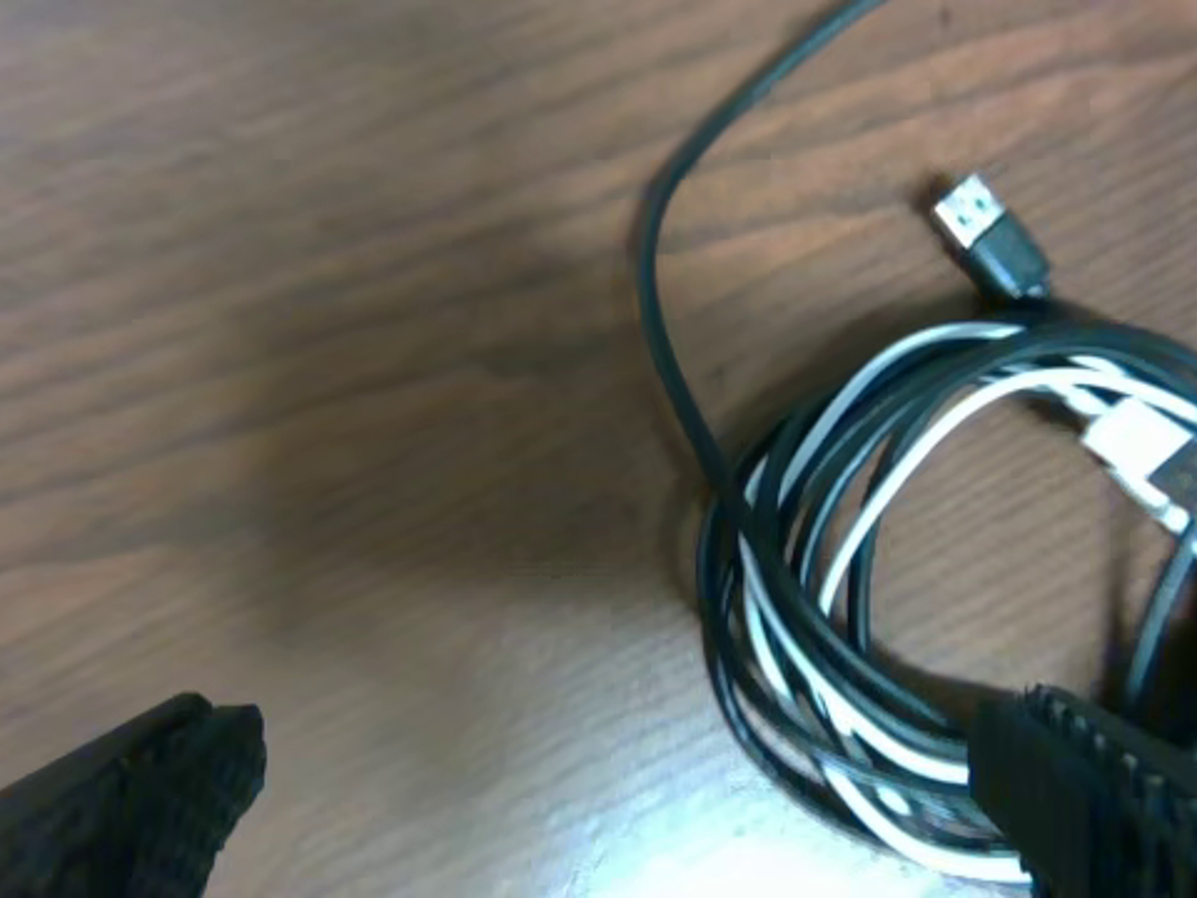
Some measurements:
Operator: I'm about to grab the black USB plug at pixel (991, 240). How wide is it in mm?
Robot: 16
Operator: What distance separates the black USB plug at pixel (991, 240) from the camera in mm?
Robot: 186
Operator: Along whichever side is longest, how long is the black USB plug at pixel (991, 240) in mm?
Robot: 32
